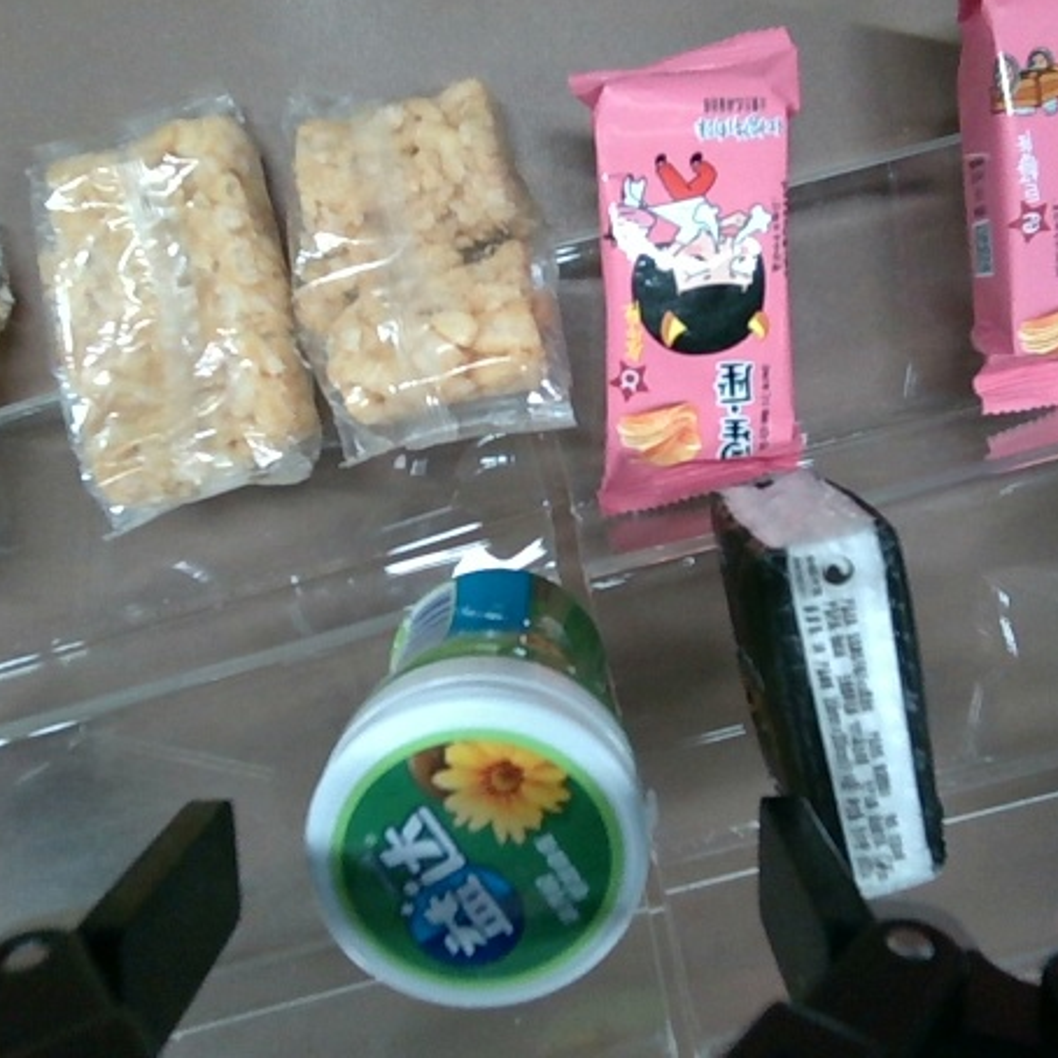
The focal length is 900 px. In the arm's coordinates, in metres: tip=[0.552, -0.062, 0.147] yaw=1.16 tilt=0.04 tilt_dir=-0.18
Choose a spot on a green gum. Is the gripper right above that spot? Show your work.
Green gum: pixel (478, 823)
Where the gripper would land: (506, 808)
Error right in the image: about -0.003 m
Error up in the image: about 0.006 m
Image right, in the arm's axes = (cos(yaw), sin(yaw)) = (cos(1.16), sin(1.16)) = (0.399, 0.917)
Image up, in the arm's axes = (-sin(yaw), cos(yaw)) = (-0.917, 0.399)
Move = error right * image right + error up * image up = -0.003 * (0.399, 0.917) + 0.006 * (-0.917, 0.399) = (-0.007, 0.000) m
Goal = tip + move = (0.552, -0.062) + (-0.007, 0.000) = (0.545, -0.062) m
Distance to move = sqrt((-0.007)^2 + 0.000^2) = 0.007 m
Lined up (within 0.02 m)? 0.007 < 0.02, so yes
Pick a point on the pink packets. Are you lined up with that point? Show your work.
Pink packets: pixel (702, 255)
Where the gripper would land: (506, 808)
Error right in the image: about 0.047 m
Error up in the image: about 0.101 m
Image right, in the arm's axes = (cos(yaw), sin(yaw)) = (cos(1.16), sin(1.16)) = (0.399, 0.917)
Image up, in the arm's axes = (-sin(yaw), cos(yaw)) = (-0.917, 0.399)
Move = error right * image right + error up * image up = 0.047 * (0.399, 0.917) + 0.101 * (-0.917, 0.399) = (-0.074, 0.083) m
Goal = tip + move = (0.552, -0.062) + (-0.074, 0.083) = (0.478, 0.021) m
Distance to move = sqrt((-0.074)^2 + 0.083^2) = 0.111 m
Lined up (within 0.02 m)? 0.111 >= 0.02, so no
